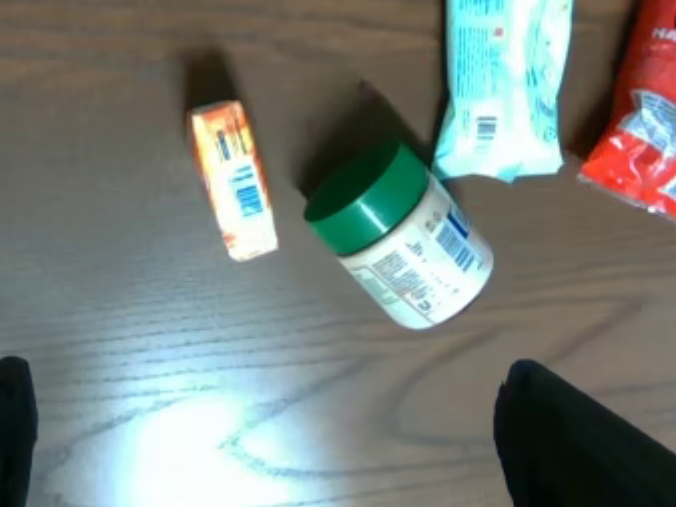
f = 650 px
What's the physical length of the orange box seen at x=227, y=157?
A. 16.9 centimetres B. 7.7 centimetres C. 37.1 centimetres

B. 7.7 centimetres

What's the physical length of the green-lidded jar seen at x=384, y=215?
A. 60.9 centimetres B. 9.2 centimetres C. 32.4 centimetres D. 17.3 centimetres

B. 9.2 centimetres

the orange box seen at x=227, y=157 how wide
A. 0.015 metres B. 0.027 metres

B. 0.027 metres

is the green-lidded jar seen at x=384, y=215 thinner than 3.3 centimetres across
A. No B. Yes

A. No

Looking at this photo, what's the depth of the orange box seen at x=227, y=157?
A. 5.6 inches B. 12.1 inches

B. 12.1 inches

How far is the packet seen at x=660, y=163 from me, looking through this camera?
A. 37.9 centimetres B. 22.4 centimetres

A. 37.9 centimetres

